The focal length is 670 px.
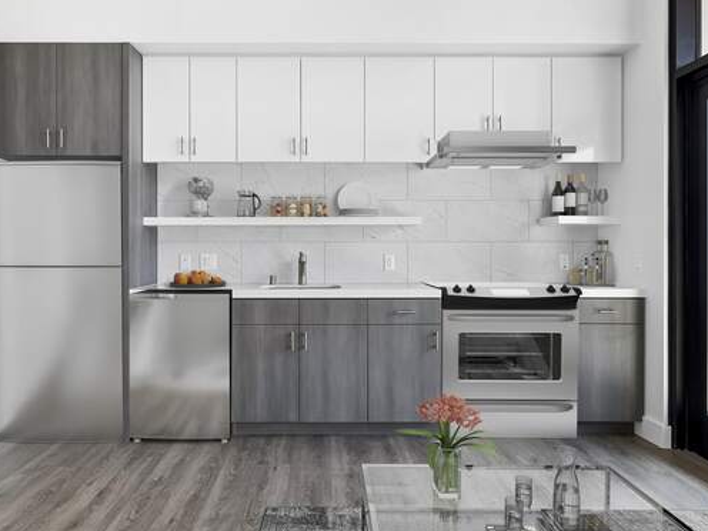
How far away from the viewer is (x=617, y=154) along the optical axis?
4474 millimetres

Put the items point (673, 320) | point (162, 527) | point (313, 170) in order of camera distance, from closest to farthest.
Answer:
point (162, 527), point (673, 320), point (313, 170)

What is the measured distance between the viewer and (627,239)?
4433 mm

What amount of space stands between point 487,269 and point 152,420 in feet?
8.21

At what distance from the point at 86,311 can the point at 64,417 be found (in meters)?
0.66

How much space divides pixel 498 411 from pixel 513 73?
2185mm

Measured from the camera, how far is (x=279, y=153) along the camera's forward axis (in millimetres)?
4347

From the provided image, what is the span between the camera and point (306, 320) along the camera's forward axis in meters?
4.09

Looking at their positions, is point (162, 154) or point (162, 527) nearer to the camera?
point (162, 527)

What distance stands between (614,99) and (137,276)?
3.31 metres

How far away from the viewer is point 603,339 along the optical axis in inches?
166

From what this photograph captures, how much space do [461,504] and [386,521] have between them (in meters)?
0.28

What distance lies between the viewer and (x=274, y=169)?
15.5ft

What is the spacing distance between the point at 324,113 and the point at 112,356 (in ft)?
6.71

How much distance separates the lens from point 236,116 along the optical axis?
4320 millimetres

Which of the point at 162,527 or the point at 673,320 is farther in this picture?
the point at 673,320

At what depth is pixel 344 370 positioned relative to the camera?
410cm

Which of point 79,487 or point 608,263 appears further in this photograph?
point 608,263

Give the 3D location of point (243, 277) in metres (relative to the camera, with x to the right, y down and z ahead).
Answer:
(-0.79, 0.09, 4.71)

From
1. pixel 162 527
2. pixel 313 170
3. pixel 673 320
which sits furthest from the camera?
pixel 313 170

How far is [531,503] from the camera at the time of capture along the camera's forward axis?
6.82 ft

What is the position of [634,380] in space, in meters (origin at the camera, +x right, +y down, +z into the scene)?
(1.74, 0.71, 4.23)

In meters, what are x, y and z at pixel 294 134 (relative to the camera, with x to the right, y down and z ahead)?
(-0.39, -0.86, 4.35)
